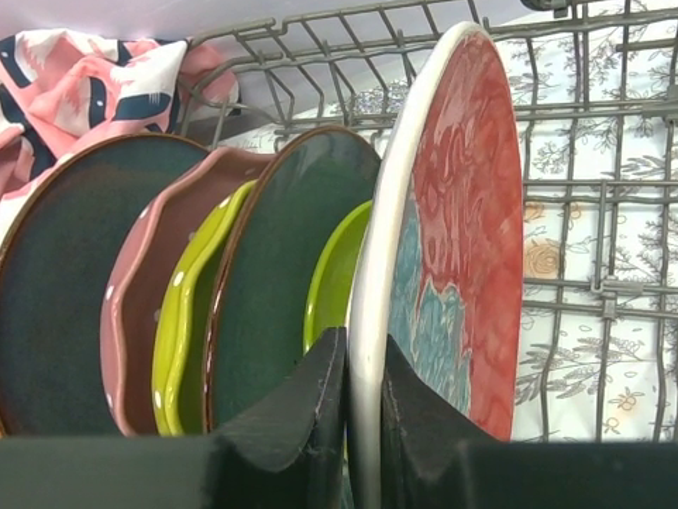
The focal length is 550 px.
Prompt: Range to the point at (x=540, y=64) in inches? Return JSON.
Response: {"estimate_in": 15.8}

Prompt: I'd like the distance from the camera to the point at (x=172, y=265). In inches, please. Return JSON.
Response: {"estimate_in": 9.8}

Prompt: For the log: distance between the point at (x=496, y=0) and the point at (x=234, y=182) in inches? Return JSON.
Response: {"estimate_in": 9.0}

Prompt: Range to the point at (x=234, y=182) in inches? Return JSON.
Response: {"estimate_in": 11.3}

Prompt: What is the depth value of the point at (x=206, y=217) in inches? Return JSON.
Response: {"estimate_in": 10.5}

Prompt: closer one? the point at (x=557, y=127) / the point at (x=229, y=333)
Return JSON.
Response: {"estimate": "point at (x=229, y=333)"}

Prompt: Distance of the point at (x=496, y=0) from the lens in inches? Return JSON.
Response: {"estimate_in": 14.7}

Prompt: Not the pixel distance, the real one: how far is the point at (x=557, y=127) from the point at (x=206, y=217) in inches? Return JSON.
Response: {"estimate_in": 10.0}

